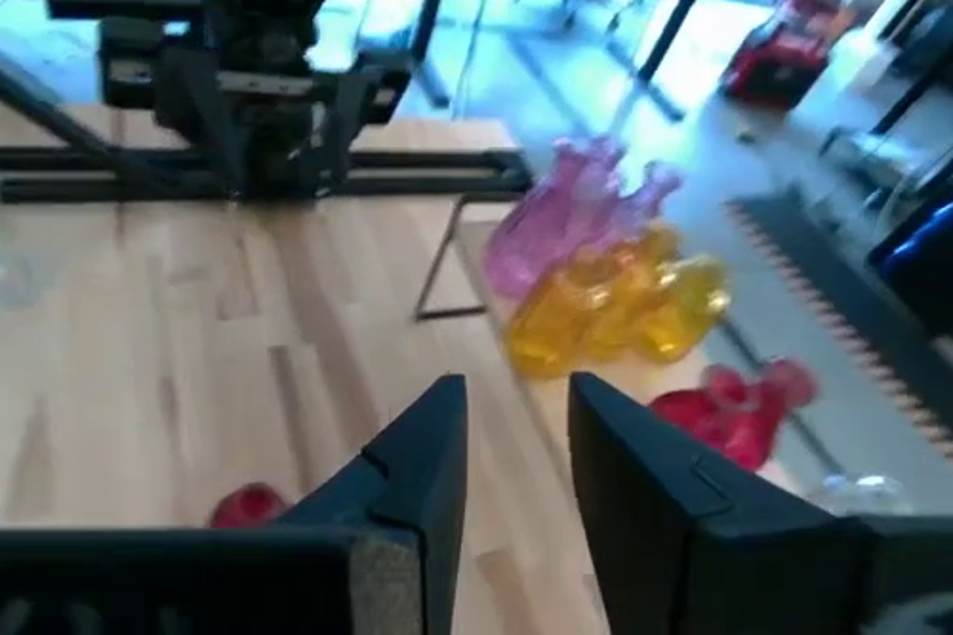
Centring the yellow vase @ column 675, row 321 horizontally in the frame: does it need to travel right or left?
Left
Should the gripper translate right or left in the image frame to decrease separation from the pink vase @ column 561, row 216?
Right
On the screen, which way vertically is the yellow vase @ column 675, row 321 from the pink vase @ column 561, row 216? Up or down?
Down
